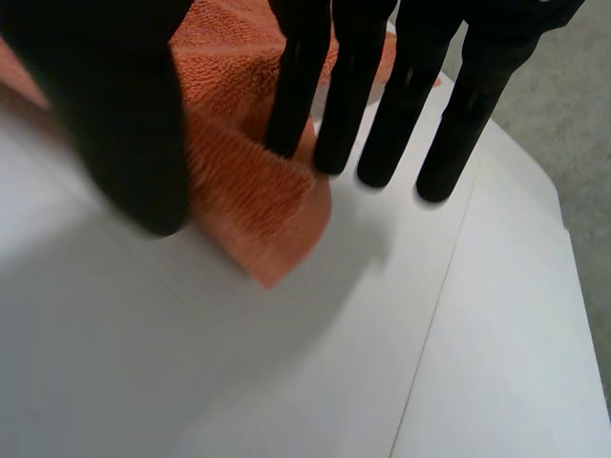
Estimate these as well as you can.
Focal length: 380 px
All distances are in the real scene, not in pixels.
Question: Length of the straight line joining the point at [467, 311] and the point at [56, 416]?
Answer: 0.180 meters

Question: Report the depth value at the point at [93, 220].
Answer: 0.113 meters

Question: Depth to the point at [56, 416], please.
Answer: 0.082 meters

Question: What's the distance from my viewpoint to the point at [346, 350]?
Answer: 0.137 meters

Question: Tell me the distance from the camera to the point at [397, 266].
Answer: 0.184 meters

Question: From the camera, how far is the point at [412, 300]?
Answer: 0.176 meters

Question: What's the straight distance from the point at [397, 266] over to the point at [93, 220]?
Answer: 0.133 meters

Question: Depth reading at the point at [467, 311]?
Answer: 0.195 meters

